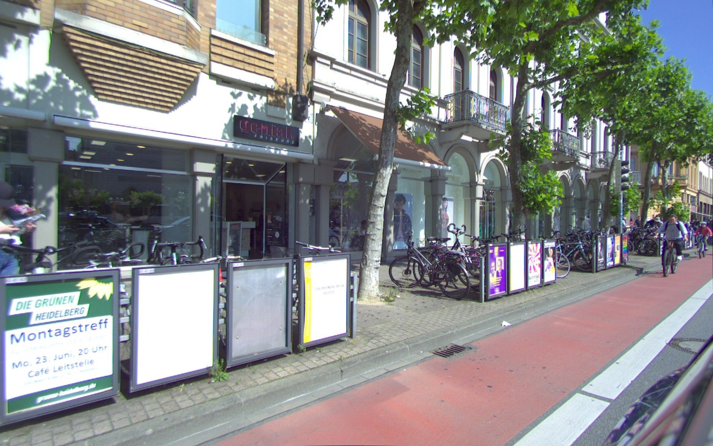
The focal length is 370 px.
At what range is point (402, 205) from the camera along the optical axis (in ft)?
41.5

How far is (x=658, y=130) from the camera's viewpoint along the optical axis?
16.7 m

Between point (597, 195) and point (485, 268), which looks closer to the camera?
point (485, 268)

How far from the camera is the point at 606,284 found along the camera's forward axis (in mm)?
8883

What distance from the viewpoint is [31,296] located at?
19.0 feet

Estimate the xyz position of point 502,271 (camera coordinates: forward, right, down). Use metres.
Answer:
(6.65, 2.73, 0.91)

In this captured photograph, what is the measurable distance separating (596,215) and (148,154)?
25916 mm

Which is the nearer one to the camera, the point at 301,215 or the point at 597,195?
the point at 301,215

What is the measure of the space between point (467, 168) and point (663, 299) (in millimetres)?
8218

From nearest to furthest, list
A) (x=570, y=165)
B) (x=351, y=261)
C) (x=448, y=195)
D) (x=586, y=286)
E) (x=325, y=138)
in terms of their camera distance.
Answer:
(x=351, y=261), (x=586, y=286), (x=325, y=138), (x=448, y=195), (x=570, y=165)

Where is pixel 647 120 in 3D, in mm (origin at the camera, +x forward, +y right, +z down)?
(16535, 13272, -4240)

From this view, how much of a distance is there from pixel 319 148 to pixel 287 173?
1013 millimetres

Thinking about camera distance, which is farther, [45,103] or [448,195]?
[448,195]

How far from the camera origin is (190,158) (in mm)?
7590

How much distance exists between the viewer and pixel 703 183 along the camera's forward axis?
52.0 metres

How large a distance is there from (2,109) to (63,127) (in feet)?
2.56

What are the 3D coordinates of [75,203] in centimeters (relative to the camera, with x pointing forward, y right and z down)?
(1538, -1154, -62)

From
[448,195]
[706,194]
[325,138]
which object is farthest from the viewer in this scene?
[706,194]

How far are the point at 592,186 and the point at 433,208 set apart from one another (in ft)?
51.0

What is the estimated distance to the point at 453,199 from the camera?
14597 mm

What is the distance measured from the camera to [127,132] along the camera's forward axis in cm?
638

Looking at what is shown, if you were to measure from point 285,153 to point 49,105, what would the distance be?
420 centimetres

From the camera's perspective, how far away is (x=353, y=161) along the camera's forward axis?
39.1 ft
